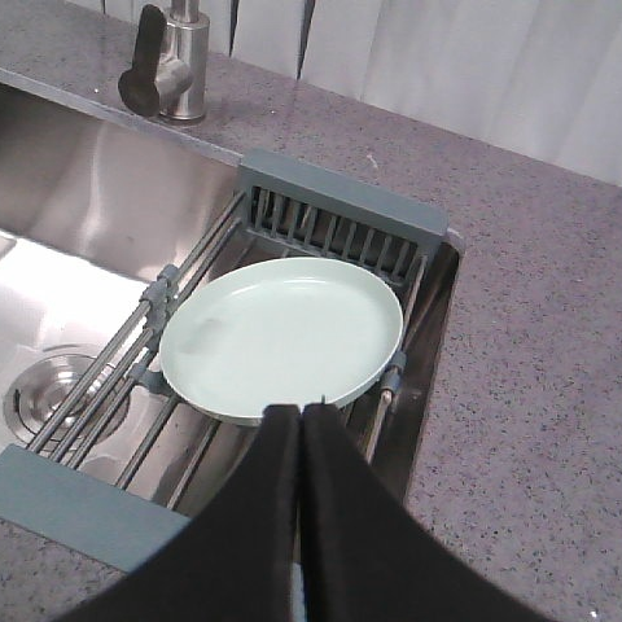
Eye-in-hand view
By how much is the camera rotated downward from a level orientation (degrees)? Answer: 44
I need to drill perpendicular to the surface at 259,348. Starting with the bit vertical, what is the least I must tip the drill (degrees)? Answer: 17
